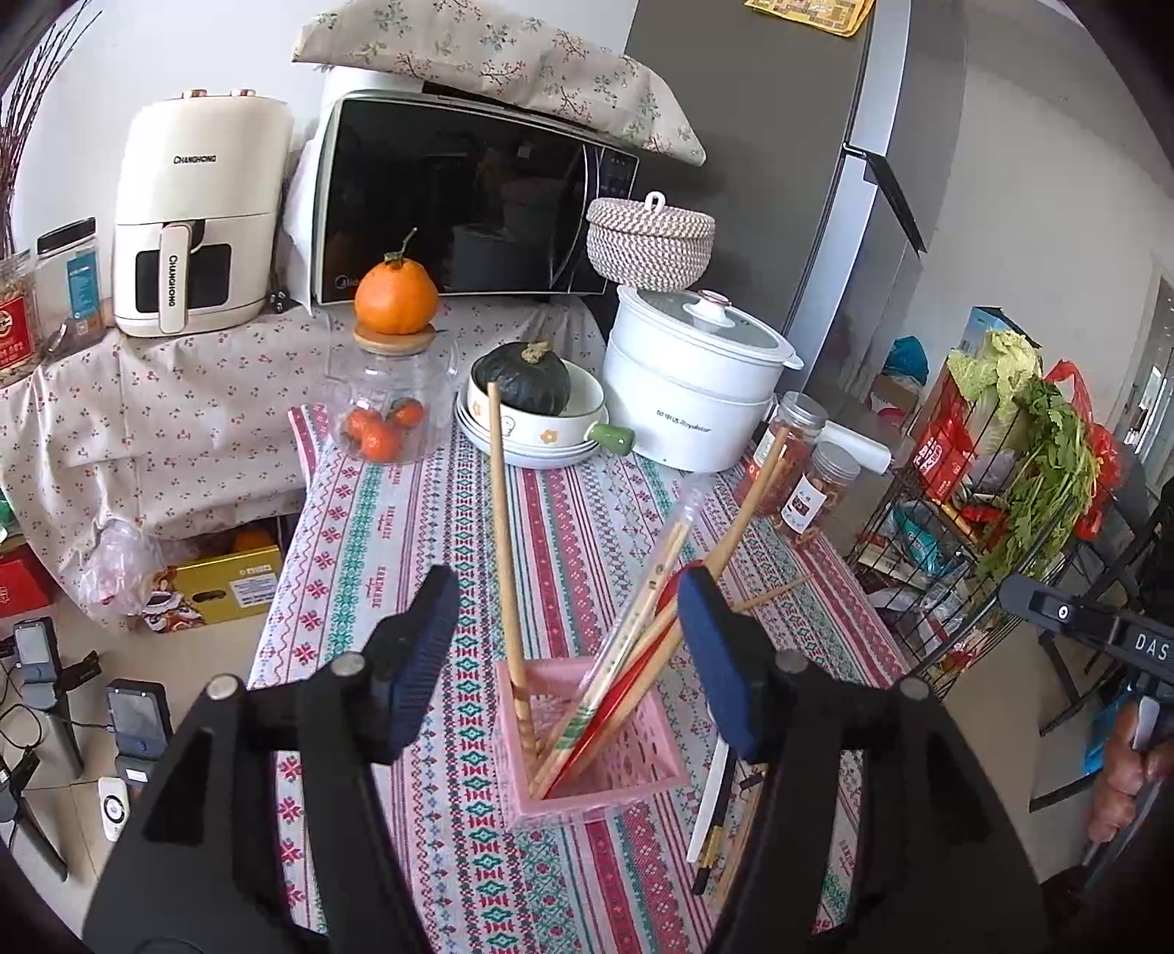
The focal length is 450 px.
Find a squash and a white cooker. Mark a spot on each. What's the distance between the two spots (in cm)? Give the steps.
Squash: at (532, 379), depth ~ 44.9 cm
White cooker: at (690, 365), depth ~ 46.1 cm
Offset in the image plane ~ 16.8 cm
Depth offset = 46.1 - 44.9 = 1.2 cm
Distance = sqrt(offset in the image plane**2 + depth offset**2) = sqrt(16.8**2 + 1.2**2) = 16.8 cm
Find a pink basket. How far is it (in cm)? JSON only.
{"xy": [642, 763], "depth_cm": 19.2}
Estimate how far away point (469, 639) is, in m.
0.305
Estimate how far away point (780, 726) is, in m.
0.063
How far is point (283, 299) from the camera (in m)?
0.482
